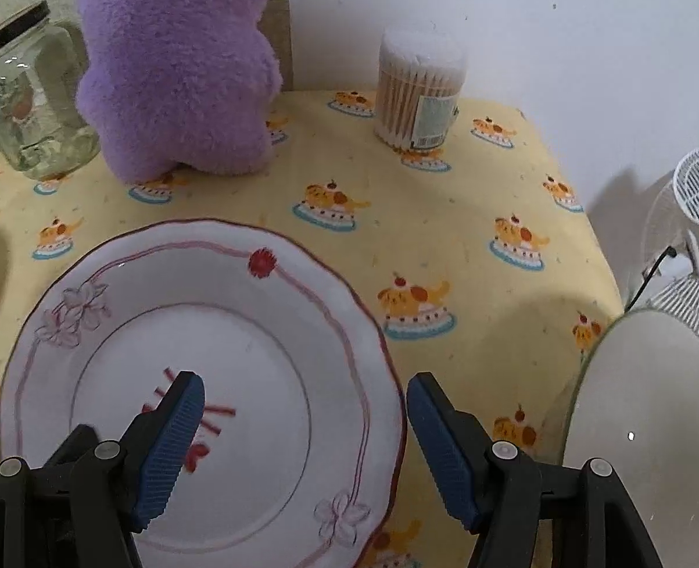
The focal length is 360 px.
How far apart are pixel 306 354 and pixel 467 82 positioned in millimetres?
282

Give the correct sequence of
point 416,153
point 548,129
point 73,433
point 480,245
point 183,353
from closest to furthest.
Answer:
point 73,433
point 183,353
point 480,245
point 416,153
point 548,129

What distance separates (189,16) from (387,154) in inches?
5.96

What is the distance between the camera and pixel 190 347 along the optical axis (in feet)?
0.489

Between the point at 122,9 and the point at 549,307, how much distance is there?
283 mm

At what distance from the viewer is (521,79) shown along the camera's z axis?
27.4 cm

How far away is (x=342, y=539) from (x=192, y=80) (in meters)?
0.210

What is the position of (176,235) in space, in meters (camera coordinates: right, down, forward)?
(-0.078, -0.022, 0.149)

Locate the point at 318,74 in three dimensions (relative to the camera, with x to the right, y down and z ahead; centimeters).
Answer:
(-2.1, -17.7, 26.4)

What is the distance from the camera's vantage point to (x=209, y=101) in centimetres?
15.9

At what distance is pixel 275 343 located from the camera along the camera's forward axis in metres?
0.152

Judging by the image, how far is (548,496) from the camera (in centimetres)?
6.5

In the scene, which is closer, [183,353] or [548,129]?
[183,353]

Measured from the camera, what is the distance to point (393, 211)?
20.4 cm

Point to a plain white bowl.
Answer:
[649,440]

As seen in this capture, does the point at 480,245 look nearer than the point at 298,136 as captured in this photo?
Yes

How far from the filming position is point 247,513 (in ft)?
0.397

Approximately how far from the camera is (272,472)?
129 millimetres
